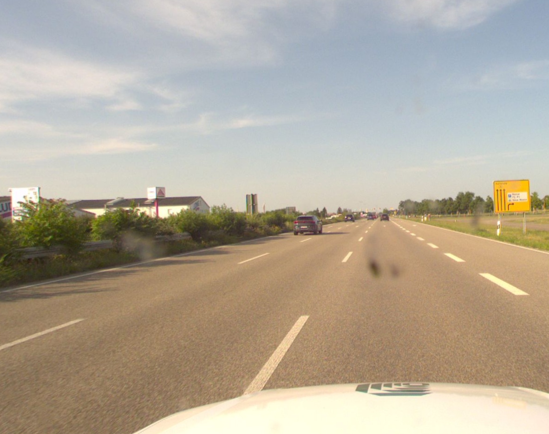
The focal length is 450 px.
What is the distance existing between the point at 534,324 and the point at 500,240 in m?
18.3

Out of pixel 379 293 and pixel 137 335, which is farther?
pixel 379 293

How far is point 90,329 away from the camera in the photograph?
725cm

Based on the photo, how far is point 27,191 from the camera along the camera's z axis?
63.3 m

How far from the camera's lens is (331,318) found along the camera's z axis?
6.71m

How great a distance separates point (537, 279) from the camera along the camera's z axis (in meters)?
9.12

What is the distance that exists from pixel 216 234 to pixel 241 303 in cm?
1879

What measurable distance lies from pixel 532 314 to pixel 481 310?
2.47 feet

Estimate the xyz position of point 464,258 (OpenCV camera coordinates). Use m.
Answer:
(6.49, 1.41, 14.42)

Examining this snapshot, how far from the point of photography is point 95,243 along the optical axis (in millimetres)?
17719

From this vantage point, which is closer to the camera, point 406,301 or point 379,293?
point 406,301

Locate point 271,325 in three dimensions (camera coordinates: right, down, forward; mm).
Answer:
(21, 1523, 6624)

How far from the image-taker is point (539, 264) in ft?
38.7

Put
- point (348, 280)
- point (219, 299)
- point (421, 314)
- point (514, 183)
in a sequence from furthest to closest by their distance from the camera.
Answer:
point (514, 183)
point (348, 280)
point (219, 299)
point (421, 314)

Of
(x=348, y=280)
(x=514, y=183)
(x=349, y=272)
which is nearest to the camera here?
(x=348, y=280)

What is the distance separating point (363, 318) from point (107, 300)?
533 centimetres

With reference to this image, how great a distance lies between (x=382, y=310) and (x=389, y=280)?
10.8 feet

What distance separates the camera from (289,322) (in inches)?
259

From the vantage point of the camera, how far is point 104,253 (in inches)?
655

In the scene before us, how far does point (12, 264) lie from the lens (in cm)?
1391

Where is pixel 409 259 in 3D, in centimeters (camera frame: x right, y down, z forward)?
(457, 143, 1459)

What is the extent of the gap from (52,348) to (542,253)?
15.1 m

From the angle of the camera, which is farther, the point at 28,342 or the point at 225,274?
the point at 225,274
